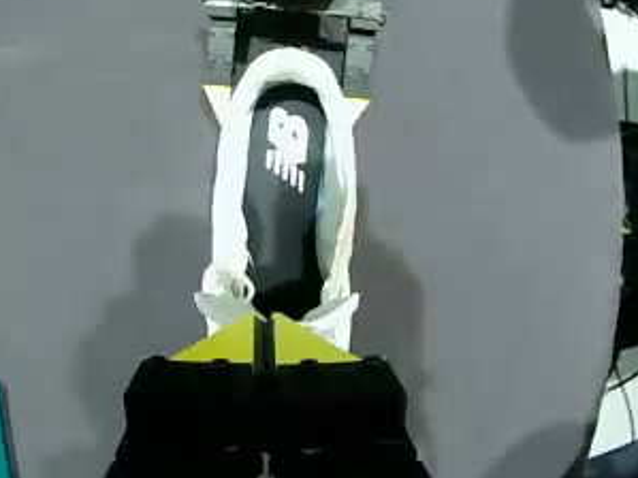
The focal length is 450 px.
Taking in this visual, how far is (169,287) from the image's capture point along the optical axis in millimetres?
358

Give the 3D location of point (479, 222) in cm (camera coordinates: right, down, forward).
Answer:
(14.2, -1.0, 38.5)

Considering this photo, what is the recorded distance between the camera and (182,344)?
14.20 inches

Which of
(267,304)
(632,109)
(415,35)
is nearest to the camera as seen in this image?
(267,304)

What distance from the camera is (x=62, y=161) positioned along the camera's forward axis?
342 millimetres

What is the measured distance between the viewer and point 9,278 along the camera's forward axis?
0.340 meters

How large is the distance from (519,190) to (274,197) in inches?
8.90

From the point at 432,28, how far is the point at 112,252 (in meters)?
0.347

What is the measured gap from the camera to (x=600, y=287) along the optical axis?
1.323 feet

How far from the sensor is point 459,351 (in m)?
0.387

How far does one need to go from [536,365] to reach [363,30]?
0.346m

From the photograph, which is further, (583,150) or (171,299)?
(583,150)

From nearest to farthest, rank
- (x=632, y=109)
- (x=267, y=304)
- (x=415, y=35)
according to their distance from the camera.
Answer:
(x=267, y=304), (x=415, y=35), (x=632, y=109)

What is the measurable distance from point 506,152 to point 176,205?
0.969 ft

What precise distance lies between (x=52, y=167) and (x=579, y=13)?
55.7 centimetres

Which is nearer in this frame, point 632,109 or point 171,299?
point 171,299

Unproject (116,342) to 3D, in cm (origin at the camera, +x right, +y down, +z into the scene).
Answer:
(-16.9, 9.5, 35.4)

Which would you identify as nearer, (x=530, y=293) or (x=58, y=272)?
(x=58, y=272)

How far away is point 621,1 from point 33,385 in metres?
1.731

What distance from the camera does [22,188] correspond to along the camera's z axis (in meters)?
0.338

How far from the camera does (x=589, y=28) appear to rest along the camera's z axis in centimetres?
39.5

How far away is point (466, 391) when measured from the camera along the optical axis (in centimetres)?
39.0

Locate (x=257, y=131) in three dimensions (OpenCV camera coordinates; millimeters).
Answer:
(-46, -80, 327)
